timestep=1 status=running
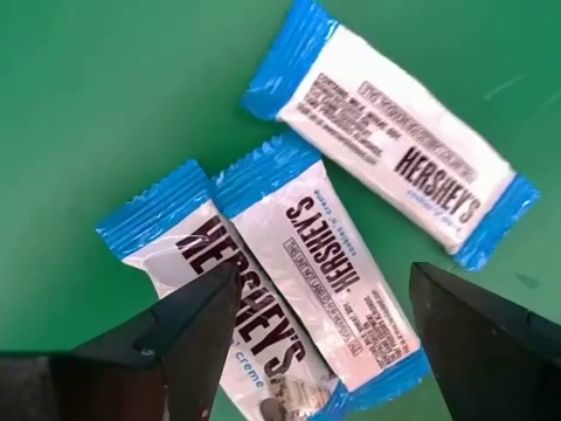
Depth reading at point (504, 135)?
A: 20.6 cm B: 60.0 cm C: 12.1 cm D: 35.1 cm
C
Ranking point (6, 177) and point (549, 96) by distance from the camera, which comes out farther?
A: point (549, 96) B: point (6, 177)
A
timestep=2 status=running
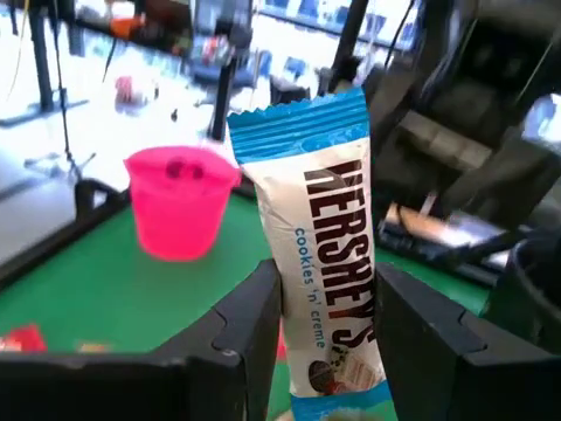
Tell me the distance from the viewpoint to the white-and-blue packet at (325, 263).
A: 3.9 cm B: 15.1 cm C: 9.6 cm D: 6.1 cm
C
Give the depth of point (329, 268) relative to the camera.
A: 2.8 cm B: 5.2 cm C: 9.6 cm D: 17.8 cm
C
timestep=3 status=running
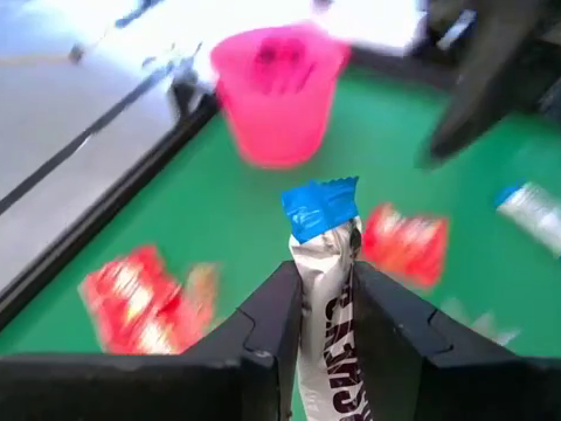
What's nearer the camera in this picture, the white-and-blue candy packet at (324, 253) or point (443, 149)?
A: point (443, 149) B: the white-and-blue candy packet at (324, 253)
B
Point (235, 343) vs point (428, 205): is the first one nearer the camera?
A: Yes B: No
A
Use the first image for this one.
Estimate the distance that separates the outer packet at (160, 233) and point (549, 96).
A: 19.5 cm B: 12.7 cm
B
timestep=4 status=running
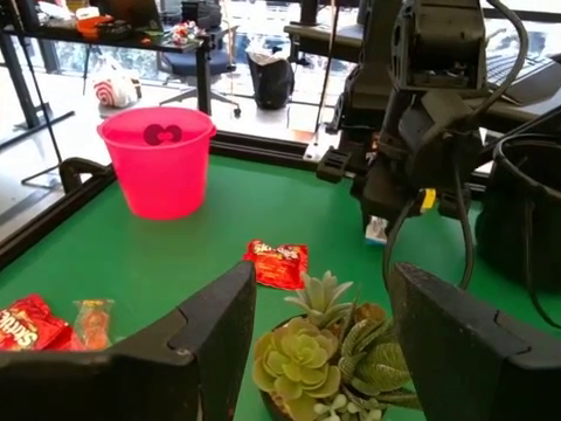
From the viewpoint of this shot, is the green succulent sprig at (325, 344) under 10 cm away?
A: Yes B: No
B
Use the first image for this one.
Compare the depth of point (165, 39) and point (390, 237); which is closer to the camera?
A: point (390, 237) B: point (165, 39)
B
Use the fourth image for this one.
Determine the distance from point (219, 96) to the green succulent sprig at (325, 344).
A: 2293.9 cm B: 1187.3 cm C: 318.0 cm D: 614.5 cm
C
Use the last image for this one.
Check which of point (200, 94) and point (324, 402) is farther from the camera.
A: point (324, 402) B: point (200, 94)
B
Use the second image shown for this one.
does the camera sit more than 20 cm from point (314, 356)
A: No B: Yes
A
